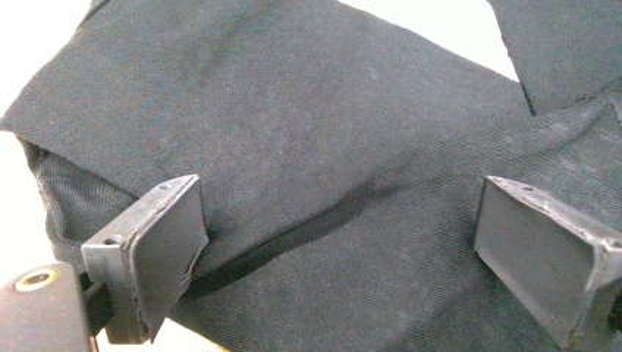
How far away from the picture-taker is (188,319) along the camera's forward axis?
83mm

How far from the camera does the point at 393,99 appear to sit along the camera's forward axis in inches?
4.93

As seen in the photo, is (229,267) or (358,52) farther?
(358,52)

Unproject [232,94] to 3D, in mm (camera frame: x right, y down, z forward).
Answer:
(-31, -32, 125)

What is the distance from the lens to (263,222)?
0.303 feet

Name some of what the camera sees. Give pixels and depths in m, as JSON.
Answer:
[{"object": "cloth", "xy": [330, 125], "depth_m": 0.117}]

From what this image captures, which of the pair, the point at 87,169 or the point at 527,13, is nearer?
the point at 87,169

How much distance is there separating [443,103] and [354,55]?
0.043 meters

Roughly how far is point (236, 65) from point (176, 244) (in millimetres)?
85

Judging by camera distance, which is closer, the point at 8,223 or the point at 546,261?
the point at 546,261

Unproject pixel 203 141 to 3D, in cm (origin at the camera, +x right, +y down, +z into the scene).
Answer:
(-3.6, -1.2, 10.6)

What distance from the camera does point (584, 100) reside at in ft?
0.379

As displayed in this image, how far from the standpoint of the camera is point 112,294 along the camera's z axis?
5.9cm

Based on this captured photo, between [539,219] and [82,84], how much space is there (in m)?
0.136

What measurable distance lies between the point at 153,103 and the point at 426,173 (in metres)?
0.094

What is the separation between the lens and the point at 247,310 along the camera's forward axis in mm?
83

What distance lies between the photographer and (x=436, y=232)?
0.091 meters

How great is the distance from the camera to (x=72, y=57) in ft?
0.361
